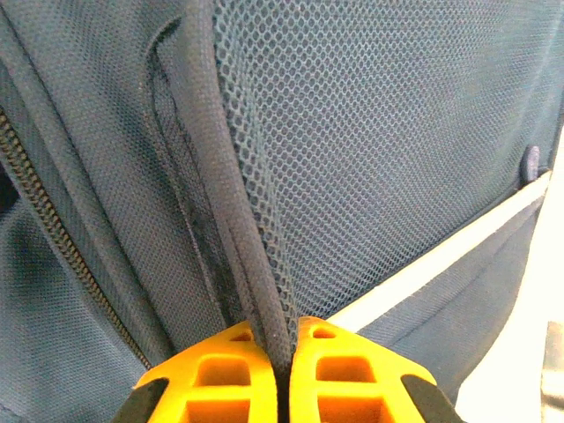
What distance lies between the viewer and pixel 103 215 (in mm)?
97

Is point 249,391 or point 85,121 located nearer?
point 249,391

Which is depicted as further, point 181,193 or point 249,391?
point 181,193

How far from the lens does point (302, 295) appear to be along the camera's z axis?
10.1 centimetres

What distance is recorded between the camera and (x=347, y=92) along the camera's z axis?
0.311ft

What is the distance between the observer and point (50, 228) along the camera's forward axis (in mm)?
97

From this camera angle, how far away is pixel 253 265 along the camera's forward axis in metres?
0.071

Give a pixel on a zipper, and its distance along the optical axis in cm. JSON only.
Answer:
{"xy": [40, 212], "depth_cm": 9.5}

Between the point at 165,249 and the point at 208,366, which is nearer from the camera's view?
the point at 208,366

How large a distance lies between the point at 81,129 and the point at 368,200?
0.083 m

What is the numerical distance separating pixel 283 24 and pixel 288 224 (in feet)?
0.159

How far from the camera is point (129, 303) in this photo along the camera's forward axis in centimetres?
10.6

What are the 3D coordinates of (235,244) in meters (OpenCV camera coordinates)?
(-0.009, 0.007, 0.071)

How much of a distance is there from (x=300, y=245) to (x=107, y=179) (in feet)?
0.180

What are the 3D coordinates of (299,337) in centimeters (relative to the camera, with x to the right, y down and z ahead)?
(0.5, 2.9, 7.8)

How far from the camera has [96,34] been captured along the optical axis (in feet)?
0.263

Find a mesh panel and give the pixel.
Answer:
[379,132]

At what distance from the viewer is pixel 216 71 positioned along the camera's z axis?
63mm

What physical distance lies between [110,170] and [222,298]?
0.046m
